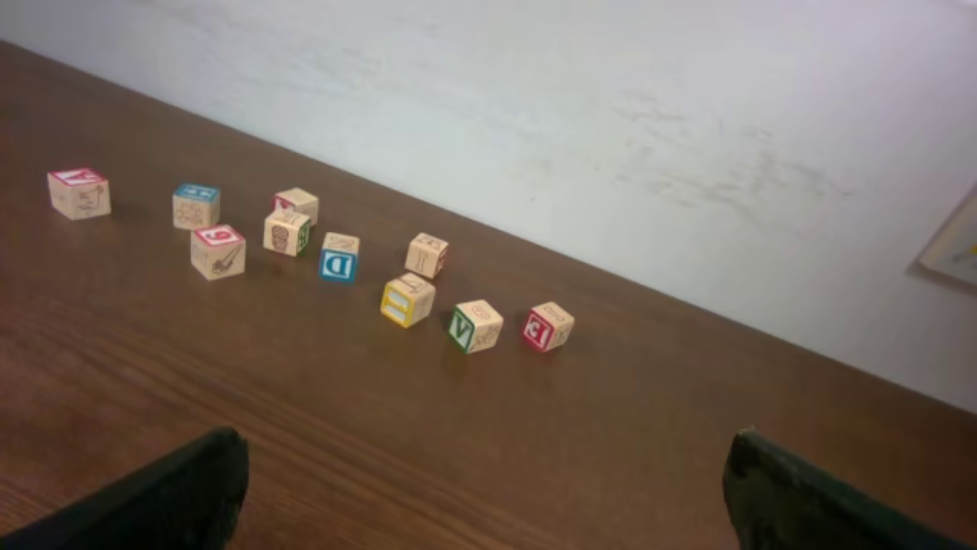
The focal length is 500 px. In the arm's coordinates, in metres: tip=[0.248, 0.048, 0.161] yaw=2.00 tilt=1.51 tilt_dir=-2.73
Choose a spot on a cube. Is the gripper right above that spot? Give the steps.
Cube: pixel (219, 243)
Going straight down, the gripper lands: below the picture
Gap right in the picture ≈ -0.176 m
Gap up in the picture ≈ 0.277 m
Picture right, in the arm's axes = (cos(yaw), sin(yaw)) = (cos(2.00), sin(2.00)) = (-0.416, 0.909)
Picture up, in the arm's axes = (-sin(yaw), cos(yaw)) = (-0.909, -0.416)
Move = gap right × picture right + gap up × picture up = -0.176 × (-0.416, 0.909) + 0.277 × (-0.909, -0.416) = (-0.179, -0.275) m
Goal = tip + move = (0.248, 0.048) + (-0.179, -0.275) = (0.069, -0.227) m
Distance to move = √((-0.179)² + (-0.275)²) = 0.328 m
Lined up (within 0.02 m)? 0.328 ≥ 0.02, so no
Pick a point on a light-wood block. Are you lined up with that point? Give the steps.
Light-wood block: pixel (547, 327)
Going straight down, the gripper lands: below the picture
Gap right in the picture ≈ 0.096 m
Gap up in the picture ≈ 0.286 m
Picture right, in the arm's axes = (cos(yaw), sin(yaw)) = (cos(2.00), sin(2.00)) = (-0.416, 0.909)
Picture up, in the arm's axes = (-sin(yaw), cos(yaw)) = (-0.909, -0.416)
Move = gap right × picture right + gap up × picture up = 0.096 × (-0.416, 0.909) + 0.286 × (-0.909, -0.416) = (-0.300, -0.032) m
Goal = tip + move = (0.248, 0.048) + (-0.300, -0.032) = (-0.052, 0.016) m
Distance to move = √((-0.300)² + (-0.032)²) = 0.302 m
Lined up (within 0.02 m)? 0.302 ≥ 0.02, so no
